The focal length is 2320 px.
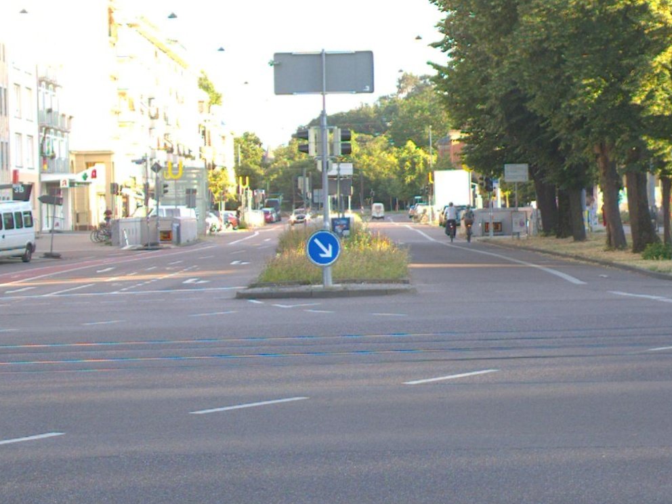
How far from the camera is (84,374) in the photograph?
72.2 ft

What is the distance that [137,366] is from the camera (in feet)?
74.8

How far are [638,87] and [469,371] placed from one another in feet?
134

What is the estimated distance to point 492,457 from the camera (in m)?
14.7

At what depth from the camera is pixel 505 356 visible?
75.0ft

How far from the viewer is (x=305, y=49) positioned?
1817 inches

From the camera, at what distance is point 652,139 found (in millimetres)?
62682

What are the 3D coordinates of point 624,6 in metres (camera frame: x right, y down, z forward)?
(7.49, -6.32, 60.04)

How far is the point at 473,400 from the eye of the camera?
60.2 ft

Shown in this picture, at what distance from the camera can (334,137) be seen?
46.2 meters

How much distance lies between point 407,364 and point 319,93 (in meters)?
24.5

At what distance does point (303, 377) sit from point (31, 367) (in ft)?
12.1

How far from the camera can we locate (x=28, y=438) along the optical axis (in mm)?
15972

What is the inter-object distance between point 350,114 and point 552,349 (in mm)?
22870

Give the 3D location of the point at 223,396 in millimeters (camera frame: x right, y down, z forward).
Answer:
(-924, 1175, 19014)

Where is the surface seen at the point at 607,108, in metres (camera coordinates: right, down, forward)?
(7.05, -3.69, 60.18)

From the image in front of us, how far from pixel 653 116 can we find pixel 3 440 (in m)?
46.2
